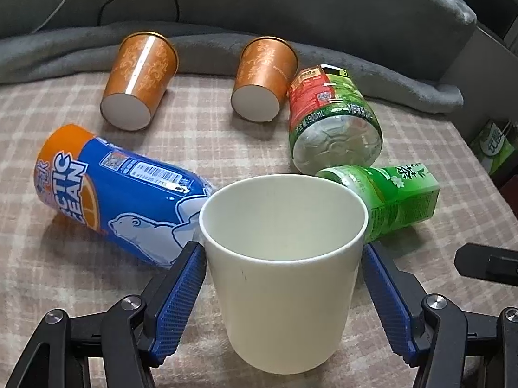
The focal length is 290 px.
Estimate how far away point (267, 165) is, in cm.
26.5
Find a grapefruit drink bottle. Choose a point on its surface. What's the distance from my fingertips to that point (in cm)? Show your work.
Where the fingertips would meet: pixel (283, 246), depth ≈ 13.1 cm
Grapefruit drink bottle: pixel (332, 123), depth ≈ 21.9 cm
Ahead = object depth − fingertip depth = 21.9 − 13.1 = 8.8 cm
Right of the fingertips ≈ 3.7 cm
Down from the fingertips ≈ -7.3 cm
Straight-line distance = √(ahead² + right² + down²) = √(8.8² + 3.7² + (-7.3)²) = 12.0 cm
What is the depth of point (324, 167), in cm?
24.8
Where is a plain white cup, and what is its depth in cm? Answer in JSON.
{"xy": [285, 271], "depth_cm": 8.9}
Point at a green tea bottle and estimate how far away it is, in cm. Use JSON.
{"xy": [387, 197], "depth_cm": 19.8}
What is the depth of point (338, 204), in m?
0.13
